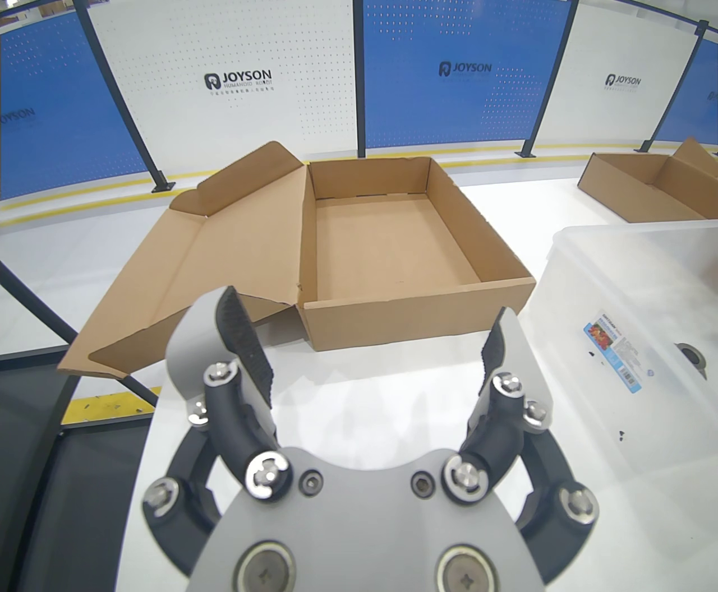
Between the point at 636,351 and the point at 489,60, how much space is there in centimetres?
222.9

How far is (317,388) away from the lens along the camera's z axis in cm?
25.3

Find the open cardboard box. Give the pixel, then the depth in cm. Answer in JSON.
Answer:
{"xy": [386, 252], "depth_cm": 38.5}

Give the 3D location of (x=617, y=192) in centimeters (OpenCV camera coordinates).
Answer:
(44.8, -18.1, 43.5)

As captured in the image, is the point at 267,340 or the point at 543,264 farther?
the point at 543,264

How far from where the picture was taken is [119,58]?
1300 millimetres

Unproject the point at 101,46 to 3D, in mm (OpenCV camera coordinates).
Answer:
(-1379, -1335, 1239)

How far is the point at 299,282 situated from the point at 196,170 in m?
2.079

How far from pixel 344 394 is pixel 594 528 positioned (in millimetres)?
212

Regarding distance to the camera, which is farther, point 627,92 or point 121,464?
point 627,92

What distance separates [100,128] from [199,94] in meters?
0.660

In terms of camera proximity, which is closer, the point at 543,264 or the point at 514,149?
the point at 543,264

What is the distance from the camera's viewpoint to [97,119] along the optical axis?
57.94 inches

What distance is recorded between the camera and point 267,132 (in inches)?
68.18

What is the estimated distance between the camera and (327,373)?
0.866ft

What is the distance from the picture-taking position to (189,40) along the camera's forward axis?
1.328m

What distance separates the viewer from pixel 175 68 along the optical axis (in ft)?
4.580

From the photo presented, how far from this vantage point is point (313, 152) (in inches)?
73.96
